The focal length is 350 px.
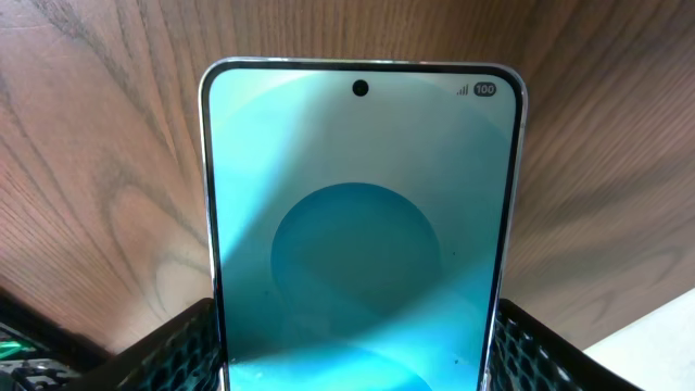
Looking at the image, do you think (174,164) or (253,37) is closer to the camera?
(253,37)

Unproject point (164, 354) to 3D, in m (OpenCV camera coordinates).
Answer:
(-0.034, 0.029, 0.064)

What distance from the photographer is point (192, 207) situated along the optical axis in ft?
0.797

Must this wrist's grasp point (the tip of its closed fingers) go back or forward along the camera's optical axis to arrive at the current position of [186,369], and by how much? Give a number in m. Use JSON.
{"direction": "back", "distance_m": 0.026}

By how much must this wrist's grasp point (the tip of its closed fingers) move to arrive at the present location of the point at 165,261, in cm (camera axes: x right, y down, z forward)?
(-15.4, 2.1, 19.8)

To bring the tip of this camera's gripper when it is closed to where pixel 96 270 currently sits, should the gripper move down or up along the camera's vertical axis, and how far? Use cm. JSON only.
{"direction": "down", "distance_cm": 3.0}

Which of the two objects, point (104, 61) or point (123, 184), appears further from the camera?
point (123, 184)

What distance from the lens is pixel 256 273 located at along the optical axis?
3.27 inches

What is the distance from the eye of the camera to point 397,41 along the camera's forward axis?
163 mm

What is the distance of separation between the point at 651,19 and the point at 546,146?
7.9 centimetres

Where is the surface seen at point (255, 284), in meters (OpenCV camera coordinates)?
(-0.023, 0.021, 0.084)

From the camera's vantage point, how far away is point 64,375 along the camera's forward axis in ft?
1.332

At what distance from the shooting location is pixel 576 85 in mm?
187

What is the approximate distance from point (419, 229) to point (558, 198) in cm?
23.2

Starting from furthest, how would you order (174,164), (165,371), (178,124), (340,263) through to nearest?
1. (174,164)
2. (178,124)
3. (340,263)
4. (165,371)

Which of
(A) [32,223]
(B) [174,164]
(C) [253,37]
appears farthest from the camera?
(A) [32,223]

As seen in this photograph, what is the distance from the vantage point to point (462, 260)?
81 mm

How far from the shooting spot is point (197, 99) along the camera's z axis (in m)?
0.178

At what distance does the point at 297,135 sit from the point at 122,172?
18.9 cm

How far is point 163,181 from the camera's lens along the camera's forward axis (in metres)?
0.222

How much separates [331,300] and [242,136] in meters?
0.044

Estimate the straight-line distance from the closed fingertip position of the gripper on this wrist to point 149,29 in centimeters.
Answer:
14.7

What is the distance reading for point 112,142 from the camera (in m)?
0.196

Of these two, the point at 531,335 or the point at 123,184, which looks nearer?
the point at 531,335

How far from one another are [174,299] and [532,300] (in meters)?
0.398

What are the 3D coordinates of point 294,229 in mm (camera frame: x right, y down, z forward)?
(-13, 8, 80)

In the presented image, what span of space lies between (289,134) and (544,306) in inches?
18.44
